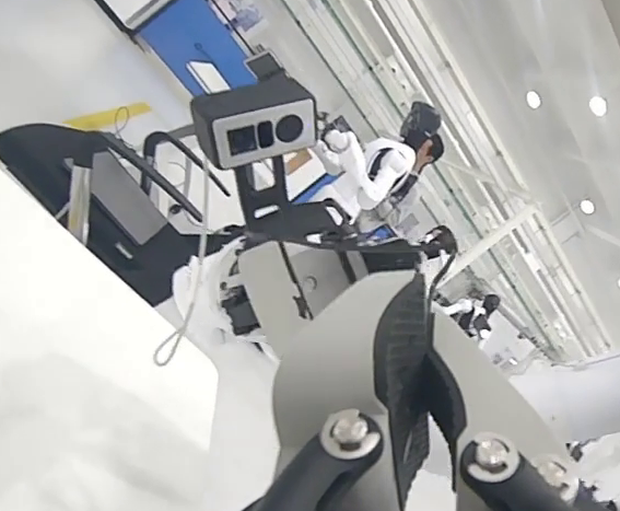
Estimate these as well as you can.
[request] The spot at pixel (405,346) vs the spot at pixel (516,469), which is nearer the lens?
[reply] The spot at pixel (516,469)
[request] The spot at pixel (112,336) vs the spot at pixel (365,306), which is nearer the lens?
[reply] The spot at pixel (365,306)
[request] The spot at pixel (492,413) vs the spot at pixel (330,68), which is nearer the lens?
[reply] The spot at pixel (492,413)
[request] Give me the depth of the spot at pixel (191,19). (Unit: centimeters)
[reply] 507.3 centimeters
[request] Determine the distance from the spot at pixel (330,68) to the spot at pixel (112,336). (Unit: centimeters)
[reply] 556.8 centimeters
